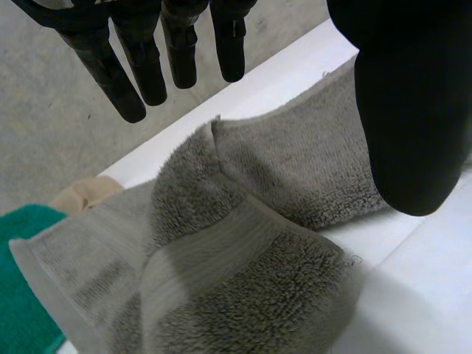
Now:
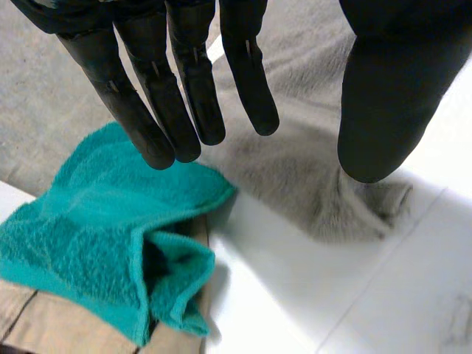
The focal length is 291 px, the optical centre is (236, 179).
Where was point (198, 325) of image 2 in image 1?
out of view
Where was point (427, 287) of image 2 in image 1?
out of view
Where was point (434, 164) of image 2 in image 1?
out of view
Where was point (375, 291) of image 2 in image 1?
out of view
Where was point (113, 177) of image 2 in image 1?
out of view
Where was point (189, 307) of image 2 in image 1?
out of view
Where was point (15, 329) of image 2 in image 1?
out of view
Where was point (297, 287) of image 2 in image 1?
out of view
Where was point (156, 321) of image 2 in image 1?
out of view
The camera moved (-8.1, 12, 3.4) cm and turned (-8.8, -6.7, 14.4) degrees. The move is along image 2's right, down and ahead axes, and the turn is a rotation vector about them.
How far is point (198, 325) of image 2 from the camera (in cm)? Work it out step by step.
In image 1: out of view, so can't triangulate
Depth ≈ 13.8 cm
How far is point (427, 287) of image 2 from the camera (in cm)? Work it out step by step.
In image 1: out of view, so can't triangulate
Depth ≈ 10.1 cm
